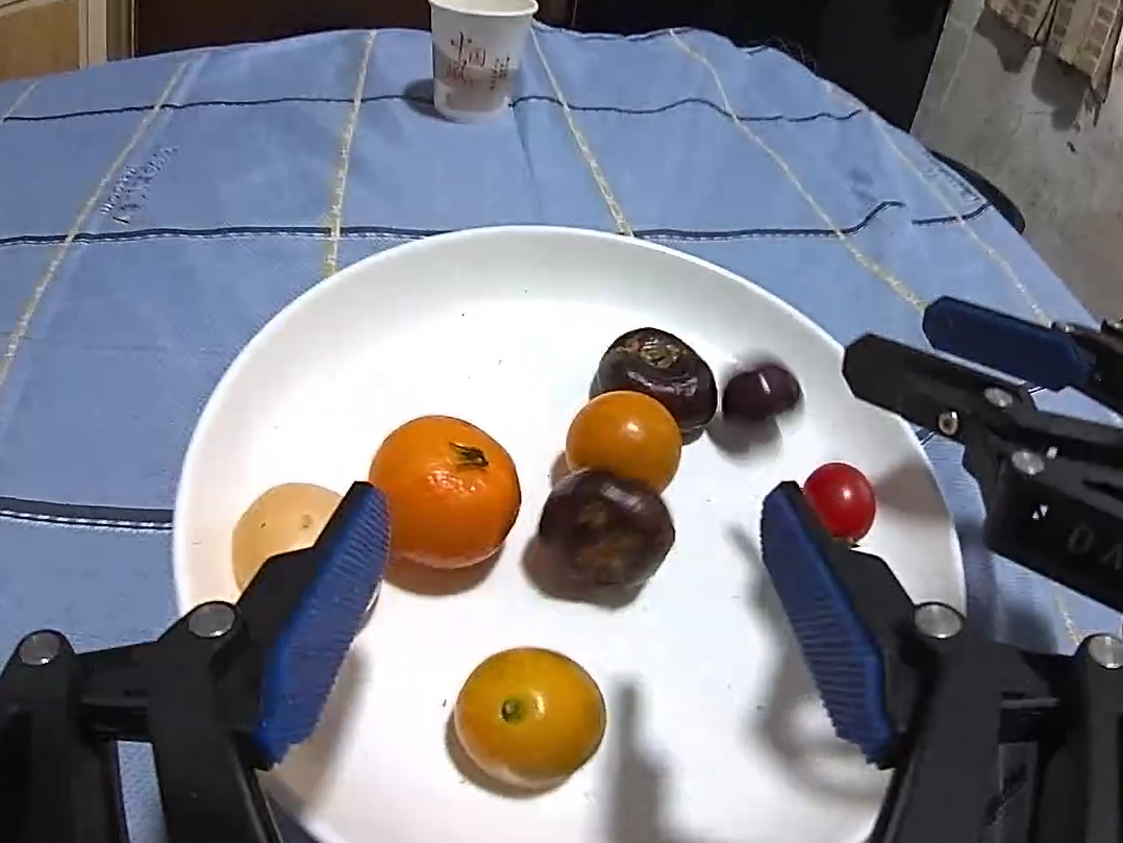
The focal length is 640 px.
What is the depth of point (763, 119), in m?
0.519
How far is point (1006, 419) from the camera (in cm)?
11.6
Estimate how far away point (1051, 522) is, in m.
0.089
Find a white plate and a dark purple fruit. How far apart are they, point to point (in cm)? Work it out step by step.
White plate: at (718, 794), depth ~ 14.6 cm
Dark purple fruit: at (758, 394), depth ~ 23.5 cm
Gap across the image ~ 11.3 cm
Depth gap = 23.5 - 14.6 = 8.9 cm
Straight-line distance = sqrt(gap across the image**2 + depth gap**2) = sqrt(11.3**2 + 8.9**2) = 14.4 cm
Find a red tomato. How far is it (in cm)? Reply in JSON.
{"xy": [840, 493], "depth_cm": 20.4}
